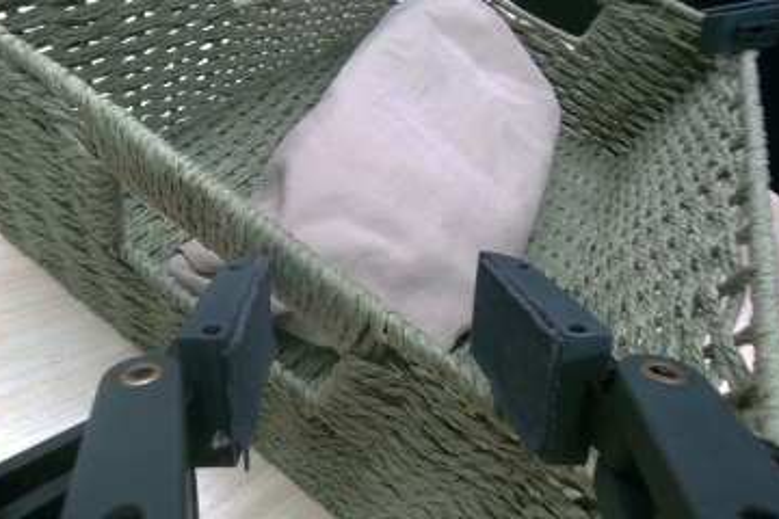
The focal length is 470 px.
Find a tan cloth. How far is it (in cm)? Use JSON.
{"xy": [403, 178], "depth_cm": 22.9}
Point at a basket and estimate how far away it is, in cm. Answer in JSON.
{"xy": [185, 96], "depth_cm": 26.9}
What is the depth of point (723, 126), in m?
0.25
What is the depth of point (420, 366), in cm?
9.1
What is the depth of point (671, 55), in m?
0.34
